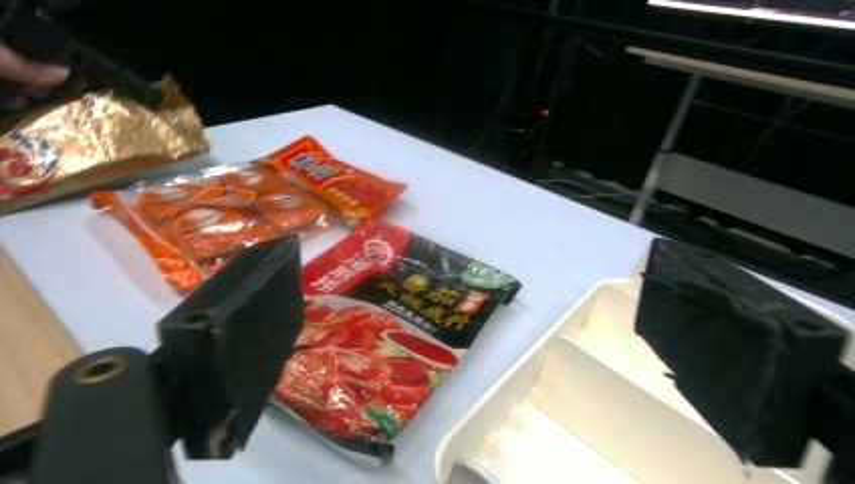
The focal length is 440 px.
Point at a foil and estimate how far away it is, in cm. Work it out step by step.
Pixel: (81, 146)
Endpoints: (80, 97), (106, 182)
Apparent size = √((106 − 80)² + (182 − 97)²) = 89 px
Physical size ≈ 8.1 cm
Depth = focal length × physical size / apparent size = 440 × 8.1 / 89 = 40.0 cm
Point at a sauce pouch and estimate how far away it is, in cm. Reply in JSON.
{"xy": [404, 297], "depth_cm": 33.3}
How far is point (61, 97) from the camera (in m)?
0.404
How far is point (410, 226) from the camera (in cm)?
46.1
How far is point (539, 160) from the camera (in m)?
1.818
